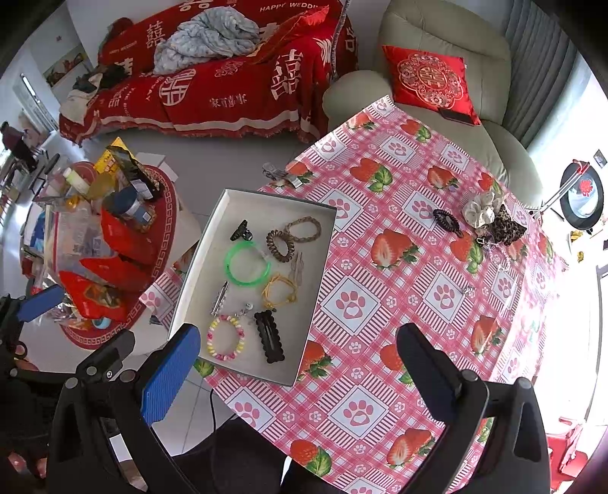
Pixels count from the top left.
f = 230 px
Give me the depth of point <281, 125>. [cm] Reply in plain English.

In this image, the depth of point <281, 125> is roughly 101.0 cm.

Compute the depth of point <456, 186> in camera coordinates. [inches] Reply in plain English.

From the viewpoint of this photo, point <456, 186> is 17.2 in away.

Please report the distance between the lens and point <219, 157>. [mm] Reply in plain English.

From where the picture was taken, point <219, 157> is about 1192 mm away.

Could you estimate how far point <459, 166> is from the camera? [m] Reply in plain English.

The distance between the lens and point <459, 166> is 0.460 m.

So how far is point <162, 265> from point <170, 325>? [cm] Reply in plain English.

Straight-line distance, point <162, 265> to point <170, 325>: 37.2 cm.

